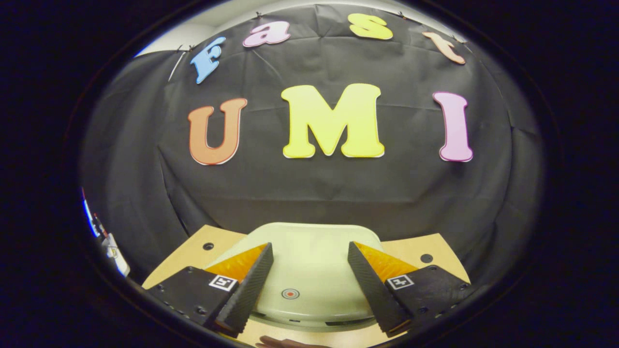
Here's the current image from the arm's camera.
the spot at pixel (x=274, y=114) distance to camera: 50.2 centimeters.
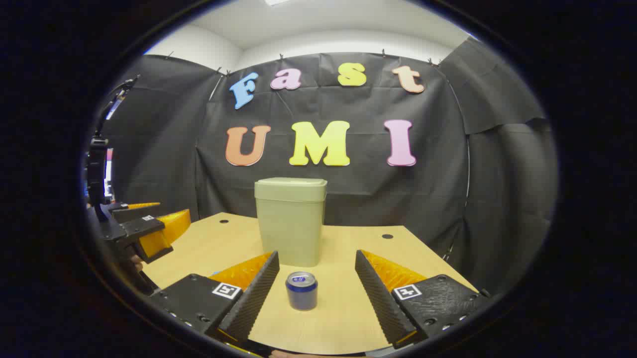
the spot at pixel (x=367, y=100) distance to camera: 82.6 centimeters.
